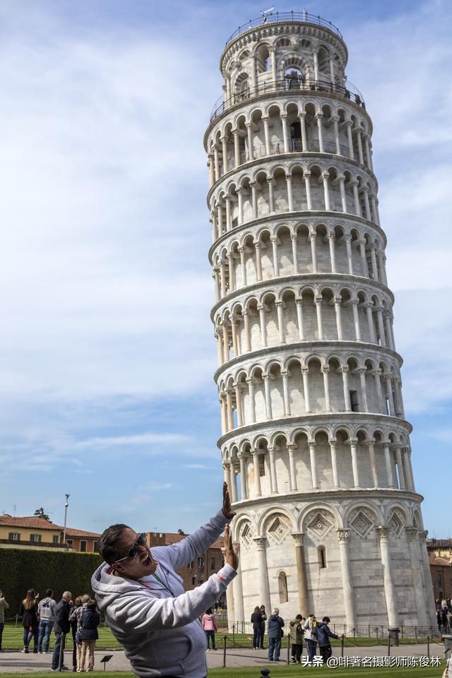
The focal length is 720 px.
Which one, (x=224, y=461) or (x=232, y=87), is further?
(x=232, y=87)

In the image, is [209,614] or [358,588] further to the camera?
[358,588]

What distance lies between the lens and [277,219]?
46656mm

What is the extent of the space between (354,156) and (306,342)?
15546mm

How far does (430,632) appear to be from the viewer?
39.7 m

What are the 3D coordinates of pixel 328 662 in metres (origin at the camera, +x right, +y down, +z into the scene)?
(3.05, 9.68, 21.50)

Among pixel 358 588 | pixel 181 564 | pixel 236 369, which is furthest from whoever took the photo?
pixel 236 369

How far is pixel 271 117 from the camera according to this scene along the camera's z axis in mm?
49875

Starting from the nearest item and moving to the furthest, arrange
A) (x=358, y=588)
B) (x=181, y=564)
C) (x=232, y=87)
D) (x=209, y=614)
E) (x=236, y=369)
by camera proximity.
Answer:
(x=181, y=564)
(x=209, y=614)
(x=358, y=588)
(x=236, y=369)
(x=232, y=87)

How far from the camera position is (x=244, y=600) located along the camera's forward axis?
1642 inches

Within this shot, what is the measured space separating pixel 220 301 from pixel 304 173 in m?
10.1

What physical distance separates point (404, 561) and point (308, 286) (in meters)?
17.1

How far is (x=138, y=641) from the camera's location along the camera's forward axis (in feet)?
13.8

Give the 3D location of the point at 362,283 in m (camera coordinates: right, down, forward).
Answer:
(8.74, -3.55, 46.00)

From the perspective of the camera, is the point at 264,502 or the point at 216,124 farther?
the point at 216,124

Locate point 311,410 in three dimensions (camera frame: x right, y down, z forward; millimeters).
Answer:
(5029, 4236, 42500)

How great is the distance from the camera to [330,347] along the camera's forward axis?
4350 centimetres

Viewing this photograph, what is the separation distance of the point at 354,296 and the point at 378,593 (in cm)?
1766

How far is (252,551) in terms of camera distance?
42.3 metres

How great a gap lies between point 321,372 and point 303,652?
18.7 meters

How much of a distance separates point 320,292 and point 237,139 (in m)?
13.5

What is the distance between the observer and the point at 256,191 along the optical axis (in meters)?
48.7

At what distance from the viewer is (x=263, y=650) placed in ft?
95.7
